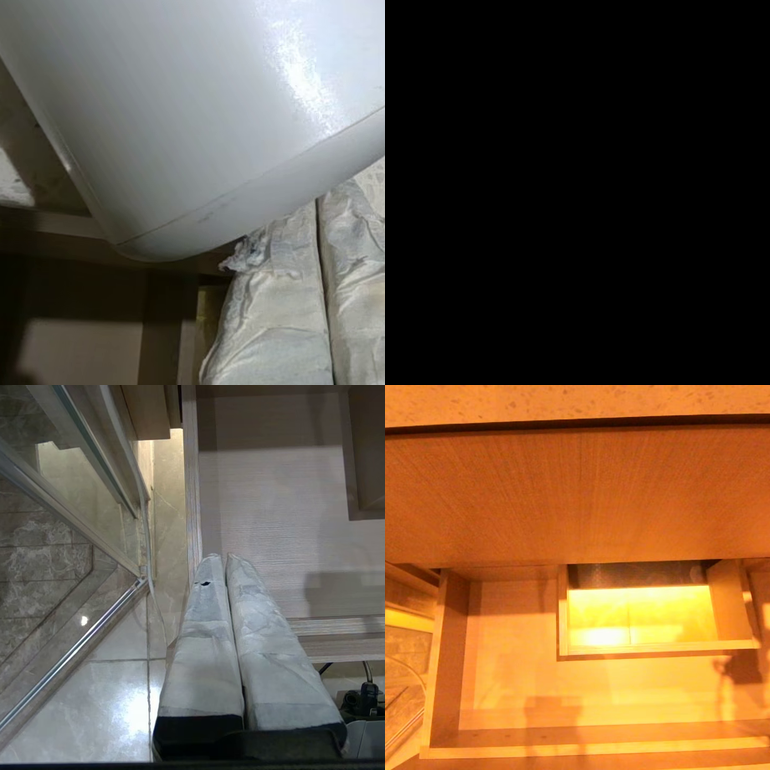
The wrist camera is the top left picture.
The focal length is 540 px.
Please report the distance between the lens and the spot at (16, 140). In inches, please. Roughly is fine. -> 5
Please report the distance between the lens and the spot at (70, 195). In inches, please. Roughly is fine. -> 5
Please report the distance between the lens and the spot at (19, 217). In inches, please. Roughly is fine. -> 5
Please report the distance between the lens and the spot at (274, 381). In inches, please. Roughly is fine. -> 3
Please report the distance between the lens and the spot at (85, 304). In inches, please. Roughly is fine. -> 28
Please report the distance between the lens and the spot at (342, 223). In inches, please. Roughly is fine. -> 4
